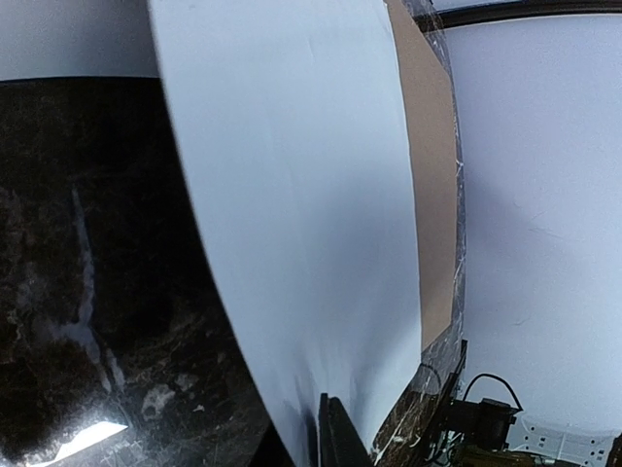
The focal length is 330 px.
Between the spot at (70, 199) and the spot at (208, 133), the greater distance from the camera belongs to the spot at (208, 133).
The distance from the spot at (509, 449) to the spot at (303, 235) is 0.541 metres.
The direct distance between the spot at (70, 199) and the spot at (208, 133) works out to 0.061 metres.
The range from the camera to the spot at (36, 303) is 0.076 metres.
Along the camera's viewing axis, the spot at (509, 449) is 0.398 metres out.
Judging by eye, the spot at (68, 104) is 0.081 metres from the camera.
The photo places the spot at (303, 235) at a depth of 0.177 metres.
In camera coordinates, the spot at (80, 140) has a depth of 0.086 metres.
